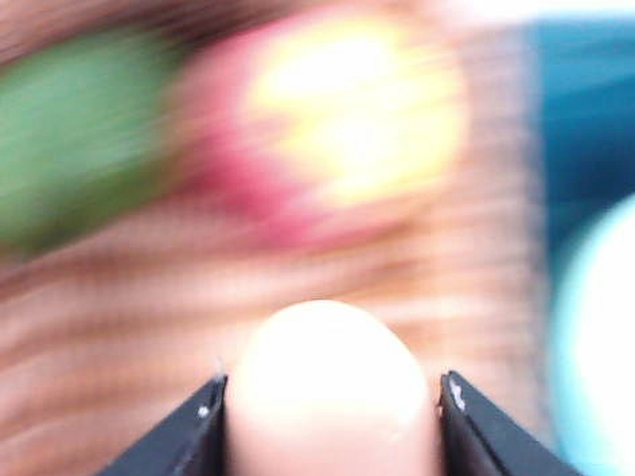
Q1. Report the depth value at the surface at (347, 434). Measure in inches. Round it.
A1. 4 inches.

Q2. How much distance separates the camera from the surface at (113, 230)? Measure in inches. Round it.
A2. 9 inches.

Q3. What is the true 3D distance from the surface at (113, 230) to the surface at (27, 3)? Measure in inches. Round it.
A3. 3 inches.

Q4. How far is the surface at (347, 434) away from the surface at (476, 350)? Measure in inches. Round it.
A4. 4 inches.

Q5. Could you estimate how far the surface at (476, 350) is from the camera? Measure in inches. Round it.
A5. 8 inches.

Q6. Given 20 inches, is the surface at (248, 272) nearer the camera than that?
A6. Yes.

Q7. From this vantage point, how far off is the surface at (27, 3)? Measure in inches. Round it.
A7. 8 inches.

